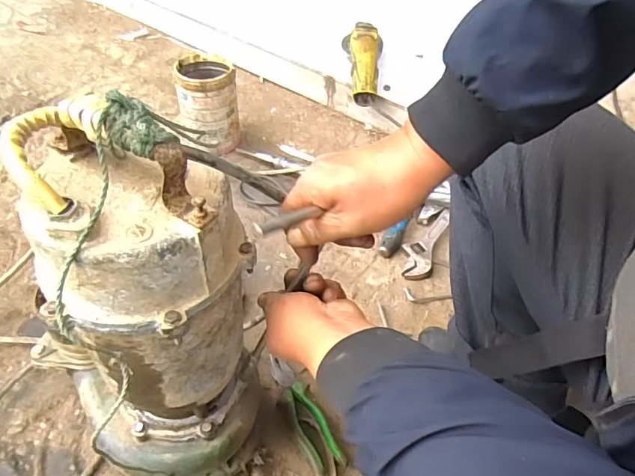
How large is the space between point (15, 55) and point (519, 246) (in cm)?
152.5

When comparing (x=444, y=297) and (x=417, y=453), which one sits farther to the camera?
(x=444, y=297)

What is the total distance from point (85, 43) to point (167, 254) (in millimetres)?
1433

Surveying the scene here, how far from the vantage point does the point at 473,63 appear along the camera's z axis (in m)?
0.29

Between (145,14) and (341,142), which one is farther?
(145,14)

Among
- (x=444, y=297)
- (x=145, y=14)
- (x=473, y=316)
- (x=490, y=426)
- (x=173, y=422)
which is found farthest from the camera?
(x=145, y=14)

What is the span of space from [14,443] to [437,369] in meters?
0.61

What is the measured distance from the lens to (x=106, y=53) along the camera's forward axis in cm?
140.7

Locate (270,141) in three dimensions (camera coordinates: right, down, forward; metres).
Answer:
(-0.114, -0.237, 1.126)

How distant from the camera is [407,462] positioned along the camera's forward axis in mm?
256

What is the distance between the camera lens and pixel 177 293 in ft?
1.11

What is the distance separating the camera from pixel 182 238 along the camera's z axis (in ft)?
1.03

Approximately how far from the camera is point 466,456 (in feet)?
0.77

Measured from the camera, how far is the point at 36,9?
1606mm

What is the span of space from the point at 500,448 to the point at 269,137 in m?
0.99

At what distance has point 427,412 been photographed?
263 millimetres

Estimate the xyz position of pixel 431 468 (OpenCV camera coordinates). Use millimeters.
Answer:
(60, 121, 242)

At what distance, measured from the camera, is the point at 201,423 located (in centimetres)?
51.4

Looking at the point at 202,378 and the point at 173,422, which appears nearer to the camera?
the point at 202,378

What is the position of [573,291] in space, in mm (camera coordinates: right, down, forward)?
(244, 51, 437)

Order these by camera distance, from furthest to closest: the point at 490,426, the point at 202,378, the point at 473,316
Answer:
the point at 473,316, the point at 202,378, the point at 490,426

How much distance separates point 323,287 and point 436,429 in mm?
190

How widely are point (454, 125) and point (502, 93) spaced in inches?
1.35
